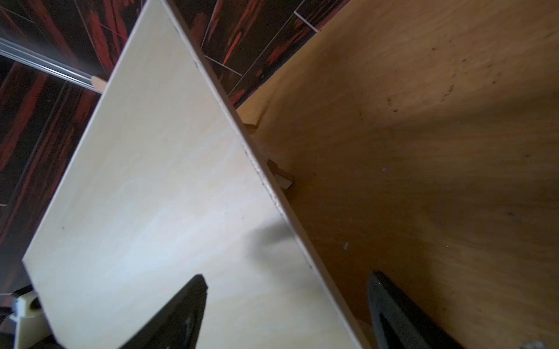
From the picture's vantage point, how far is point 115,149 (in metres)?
0.148

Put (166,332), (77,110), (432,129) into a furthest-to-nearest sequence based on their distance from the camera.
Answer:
(77,110) > (432,129) > (166,332)

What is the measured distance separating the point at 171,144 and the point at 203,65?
0.175 feet

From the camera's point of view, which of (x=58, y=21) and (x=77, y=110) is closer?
(x=58, y=21)

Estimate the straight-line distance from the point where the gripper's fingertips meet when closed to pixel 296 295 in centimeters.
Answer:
2.0

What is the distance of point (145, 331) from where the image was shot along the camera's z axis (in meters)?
0.063

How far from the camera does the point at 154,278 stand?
0.161m

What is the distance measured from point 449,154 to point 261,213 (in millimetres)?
135

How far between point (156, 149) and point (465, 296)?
0.677 ft

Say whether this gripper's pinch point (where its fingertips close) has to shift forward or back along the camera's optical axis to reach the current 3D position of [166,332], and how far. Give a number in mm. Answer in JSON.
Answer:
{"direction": "back", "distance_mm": 27}

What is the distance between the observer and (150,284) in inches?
6.51

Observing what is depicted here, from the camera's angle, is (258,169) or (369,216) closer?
(258,169)

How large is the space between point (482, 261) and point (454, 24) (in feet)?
0.557

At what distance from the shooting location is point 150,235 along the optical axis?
0.152 m

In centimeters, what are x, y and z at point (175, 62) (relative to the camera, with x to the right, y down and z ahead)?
(-5.8, -5.7, 10.8)

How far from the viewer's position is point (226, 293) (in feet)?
0.440

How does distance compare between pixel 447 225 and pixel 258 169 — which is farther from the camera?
pixel 447 225

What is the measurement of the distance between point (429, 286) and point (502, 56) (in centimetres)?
14.9

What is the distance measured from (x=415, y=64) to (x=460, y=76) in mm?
42

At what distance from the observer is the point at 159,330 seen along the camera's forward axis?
6.4 cm

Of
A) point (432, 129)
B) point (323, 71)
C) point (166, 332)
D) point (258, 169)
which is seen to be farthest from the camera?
point (323, 71)

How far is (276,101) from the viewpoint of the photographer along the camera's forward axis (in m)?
0.402

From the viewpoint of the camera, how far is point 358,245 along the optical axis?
0.171m

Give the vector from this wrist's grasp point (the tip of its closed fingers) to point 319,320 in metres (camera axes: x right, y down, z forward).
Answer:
(0.016, 0.024, 0.012)

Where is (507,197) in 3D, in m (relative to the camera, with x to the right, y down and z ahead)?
(0.126, 0.013, 0.109)

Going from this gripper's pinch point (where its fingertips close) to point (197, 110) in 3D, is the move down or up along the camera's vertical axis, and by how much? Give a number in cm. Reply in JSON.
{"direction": "up", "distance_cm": 8.4}

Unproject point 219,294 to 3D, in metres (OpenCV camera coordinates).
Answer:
(-0.042, 0.079, 0.136)
